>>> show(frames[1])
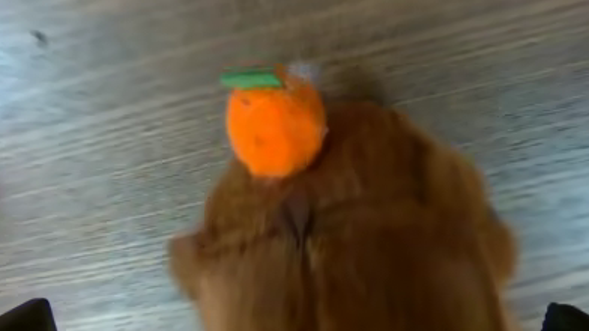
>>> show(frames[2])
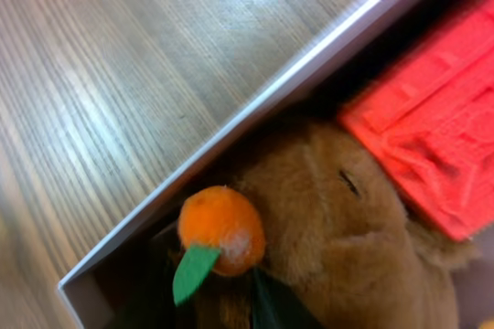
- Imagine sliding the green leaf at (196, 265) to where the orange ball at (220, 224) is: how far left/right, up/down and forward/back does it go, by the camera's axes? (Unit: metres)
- Right: 0.006m, up: 0.010m and forward: 0.002m.
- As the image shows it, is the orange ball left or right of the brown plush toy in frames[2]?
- Left.
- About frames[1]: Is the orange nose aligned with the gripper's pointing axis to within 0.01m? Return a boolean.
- False
